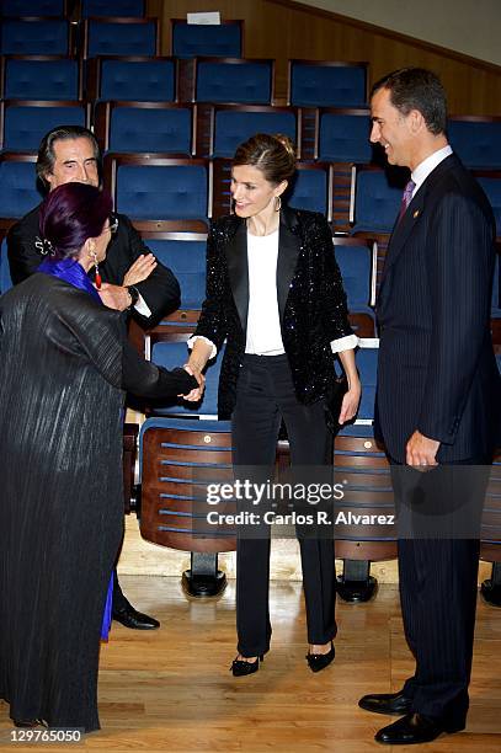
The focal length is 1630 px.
will need to grip the man's black shoe near (415, 730), how wide is it
Reply in plain English.
Measured across, the man's black shoe near (415, 730) comes to 0.09 m.
i need the depth for the man's black shoe near (415, 730)
Reply in plain English.
The man's black shoe near (415, 730) is at a depth of 4.84 m.
